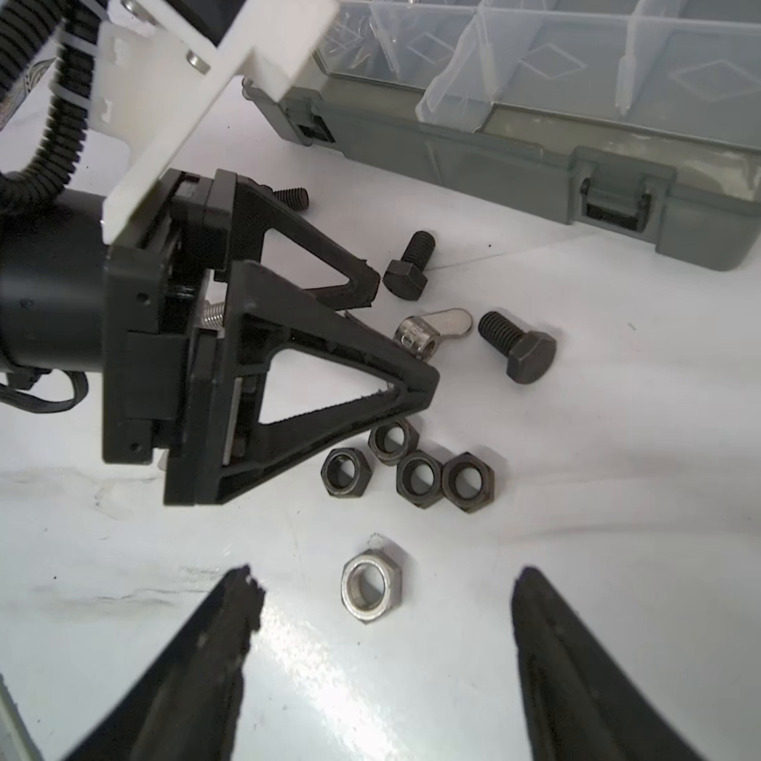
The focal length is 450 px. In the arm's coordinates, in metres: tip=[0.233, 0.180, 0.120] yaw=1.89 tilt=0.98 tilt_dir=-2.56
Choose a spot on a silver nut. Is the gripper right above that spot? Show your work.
Silver nut: at (356, 599)
Going straight down, the gripper lands at: (471, 580)
Offset right in the picture ~ -0.047 m
Offset up in the picture ~ -0.006 m
Picture right, in the arm's axes = (cos(yaw), sin(yaw)) = (cos(1.89), sin(1.89)) = (-0.314, 0.949)
Picture up, in the arm's axes = (-sin(yaw), cos(yaw)) = (-0.949, -0.314)
Move = offset right * picture right + offset up * picture up = -0.047 * (-0.314, 0.949) + (-0.006) * (-0.949, -0.314) = (0.020, -0.043) m
Target = tip + move = (0.233, 0.180) + (0.020, -0.043) = (0.253, 0.137) m
Distance to move = sqrt(0.020**2 + (-0.043)**2) = 0.047 m
Lined up (within 0.02 m)? 0.047 >= 0.02, so no
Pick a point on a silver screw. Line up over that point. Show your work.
Silver screw: at (131, 5)
Going straight down, the gripper lands at: (471, 580)
Offset right in the picture ~ -0.040 m
Offset up in the picture ~ 0.123 m
Picture right, in the arm's axes = (cos(yaw), sin(yaw)) = (cos(1.89), sin(1.89)) = (-0.314, 0.949)
Picture up, in the arm's axes = (-sin(yaw), cos(yaw)) = (-0.949, -0.314)
Move = offset right * picture right + offset up * picture up = -0.040 * (-0.314, 0.949) + 0.123 * (-0.949, -0.314) = (-0.104, -0.077) m
Target = tip + move = (0.233, 0.180) + (-0.104, -0.077) = (0.129, 0.103) m
Distance to move = sqrt((-0.104)**2 + (-0.077)**2) = 0.129 m
Lined up before the move (within 0.02 m)? 0.129 >= 0.02, so no
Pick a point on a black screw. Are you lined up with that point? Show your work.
Black screw: at (527, 348)
Going straight down, the gripper lands at: (471, 580)
Offset right in the picture ~ 0.036 m
Offset up in the picture ~ 0.082 m
Picture right, in the arm's axes = (cos(yaw), sin(yaw)) = (cos(1.89), sin(1.89)) = (-0.314, 0.949)
Picture up, in the arm's axes = (-sin(yaw), cos(yaw)) = (-0.949, -0.314)
Move = offset right * picture right + offset up * picture up = 0.036 * (-0.314, 0.949) + 0.082 * (-0.949, -0.314) = (-0.089, 0.008) m
Target = tip + move = (0.233, 0.180) + (-0.089, 0.008) = (0.144, 0.188) m
Distance to move = sqrt((-0.089)**2 + 0.008**2) = 0.089 m
Lined up (within 0.02 m)? 0.089 >= 0.02, so no
